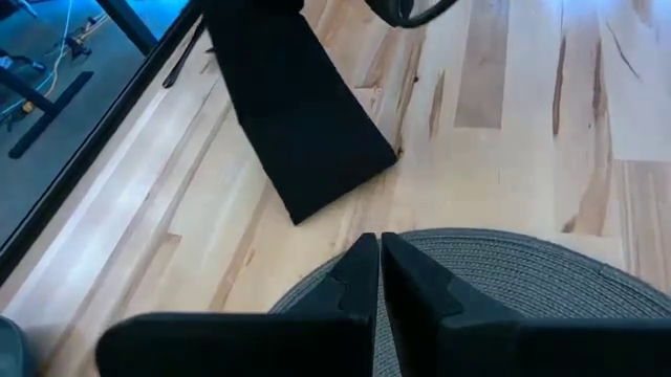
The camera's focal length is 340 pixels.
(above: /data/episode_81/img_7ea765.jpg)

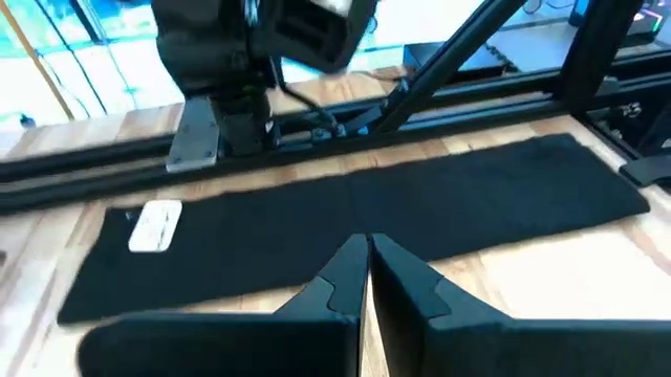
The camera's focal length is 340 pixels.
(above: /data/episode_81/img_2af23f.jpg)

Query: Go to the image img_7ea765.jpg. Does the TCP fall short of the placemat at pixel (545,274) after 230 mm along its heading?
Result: no
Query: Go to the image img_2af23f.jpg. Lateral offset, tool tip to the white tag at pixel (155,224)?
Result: Estimate: 181 mm left.
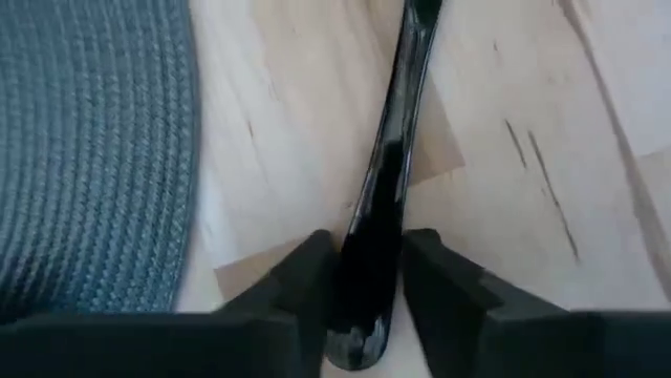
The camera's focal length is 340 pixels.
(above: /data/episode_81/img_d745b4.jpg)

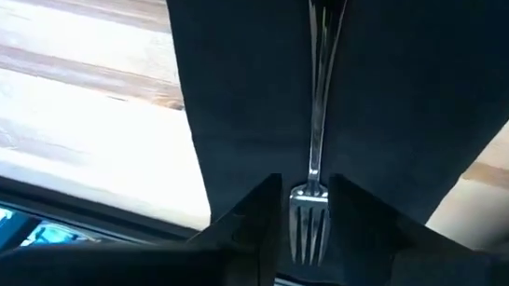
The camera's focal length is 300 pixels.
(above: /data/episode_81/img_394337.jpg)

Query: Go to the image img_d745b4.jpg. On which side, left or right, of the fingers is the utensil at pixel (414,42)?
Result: Should be right.
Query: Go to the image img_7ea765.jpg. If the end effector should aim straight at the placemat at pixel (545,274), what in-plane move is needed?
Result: You'd go 148 mm right and 90 mm down.
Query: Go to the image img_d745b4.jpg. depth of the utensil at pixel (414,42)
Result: Estimated at 90 mm.
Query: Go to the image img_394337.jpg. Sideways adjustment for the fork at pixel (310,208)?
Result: Around 7 mm right.
